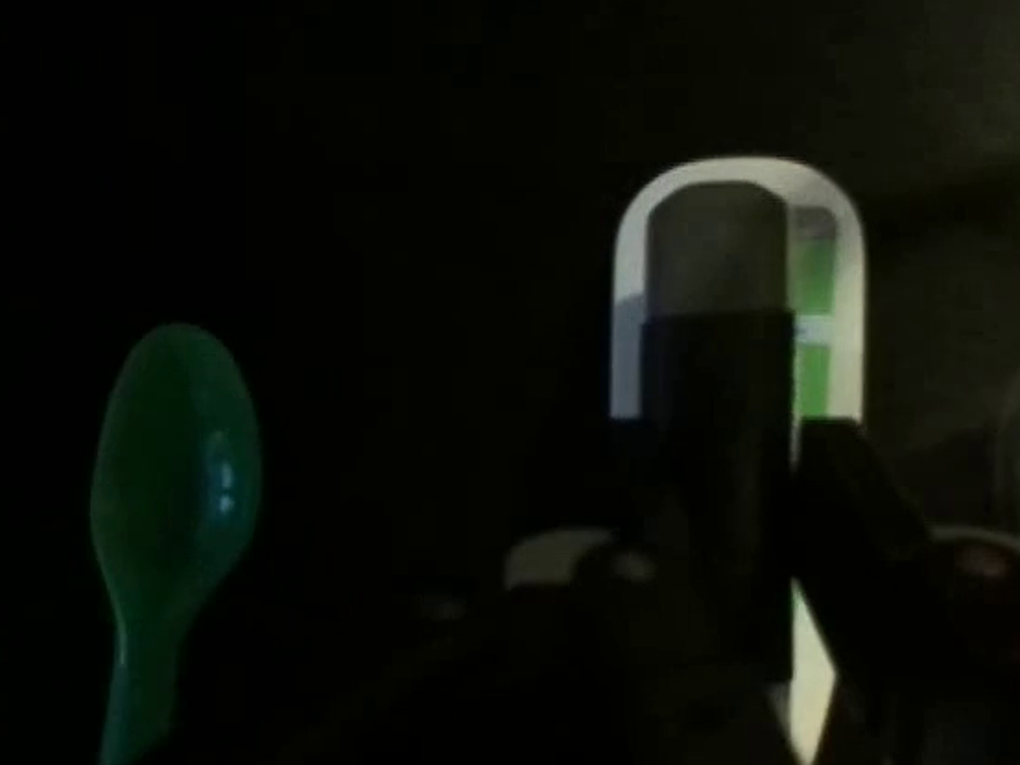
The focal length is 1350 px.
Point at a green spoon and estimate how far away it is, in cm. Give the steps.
Pixel: (174, 485)
Edges: (175, 325), (175, 692)
Size in pixels = 692 − 325 = 367 px
Real size ≈ 6.7 cm
Depth = focal length × real size ÷ size in pixels = 1350 × 6.7 ÷ 367 = 24.6 cm
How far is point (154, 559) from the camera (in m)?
0.245
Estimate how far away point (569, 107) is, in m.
0.246
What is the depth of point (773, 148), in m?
0.237
